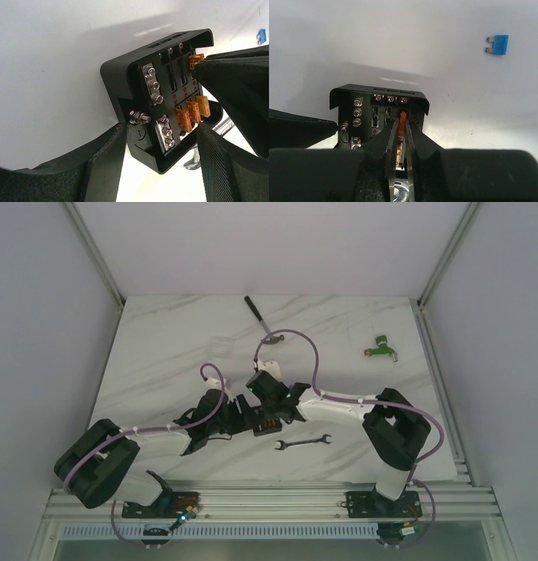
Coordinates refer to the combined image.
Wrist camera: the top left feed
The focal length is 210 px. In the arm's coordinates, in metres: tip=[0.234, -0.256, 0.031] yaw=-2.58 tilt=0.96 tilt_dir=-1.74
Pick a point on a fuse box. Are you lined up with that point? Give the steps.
Fuse box: at (117, 79)
Where the gripper would land if lowered straight down: (153, 124)
Offset right in the image ≈ -0.024 m
Offset up in the image ≈ 0.034 m
Image right, in the arm's axes = (cos(yaw), sin(yaw)) = (cos(-2.58), sin(-2.58)) = (-0.846, -0.533)
Image up, in the arm's axes = (-sin(yaw), cos(yaw)) = (0.533, -0.846)
Move = offset right * image right + offset up * image up = -0.024 * (-0.846, -0.533) + 0.034 * (0.533, -0.846) = (0.038, -0.016) m
Target = tip + move = (0.234, -0.256) + (0.038, -0.016) = (0.272, -0.272) m
Length of the move = sqrt(0.038^2 + (-0.016)^2) = 0.041 m
Lined up (within 0.02 m)? 0.041 >= 0.02, so no
